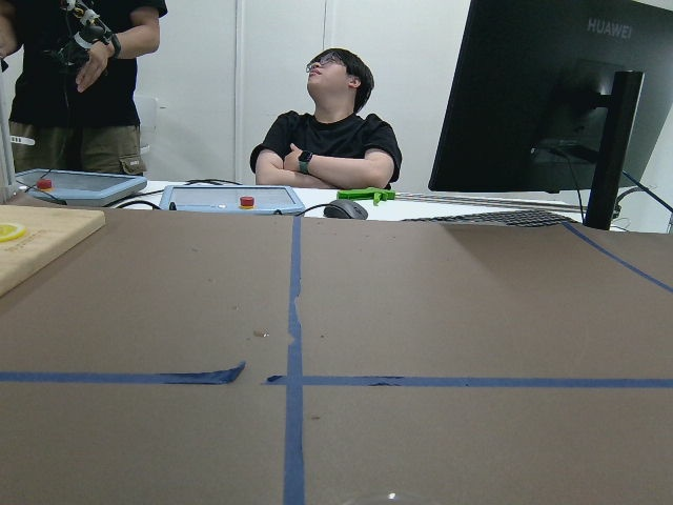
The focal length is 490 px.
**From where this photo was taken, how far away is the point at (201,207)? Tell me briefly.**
Around 96.6 centimeters.

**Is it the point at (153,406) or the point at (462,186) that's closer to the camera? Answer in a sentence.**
I'd say the point at (153,406).

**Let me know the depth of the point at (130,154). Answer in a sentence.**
The depth is 163.3 centimeters.

